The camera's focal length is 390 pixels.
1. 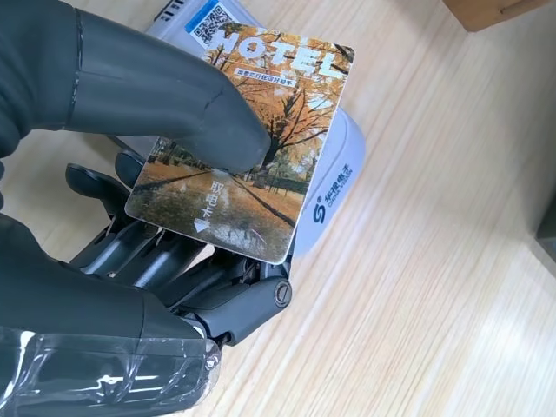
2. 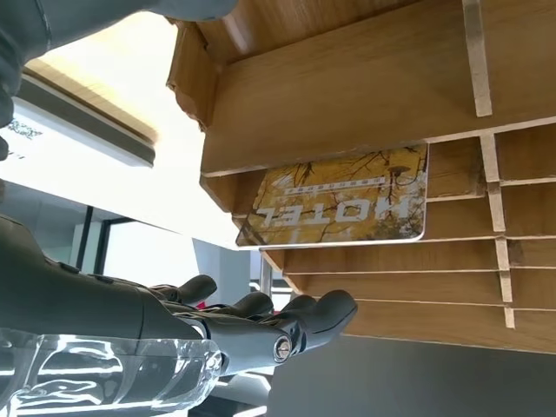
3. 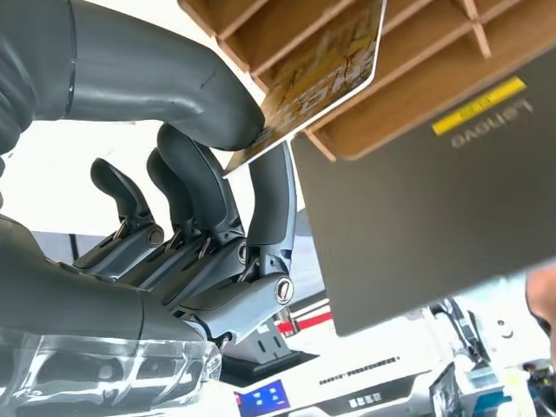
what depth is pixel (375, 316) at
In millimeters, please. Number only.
313
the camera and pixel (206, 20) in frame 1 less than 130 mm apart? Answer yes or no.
no
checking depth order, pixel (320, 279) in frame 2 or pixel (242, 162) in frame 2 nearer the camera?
pixel (242, 162) in frame 2
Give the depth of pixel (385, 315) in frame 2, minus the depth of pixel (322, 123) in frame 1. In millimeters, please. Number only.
83
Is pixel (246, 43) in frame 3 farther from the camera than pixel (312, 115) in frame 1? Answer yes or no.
yes
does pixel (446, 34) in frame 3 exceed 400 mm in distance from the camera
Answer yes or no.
no
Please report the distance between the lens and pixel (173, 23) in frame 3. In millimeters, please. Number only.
273
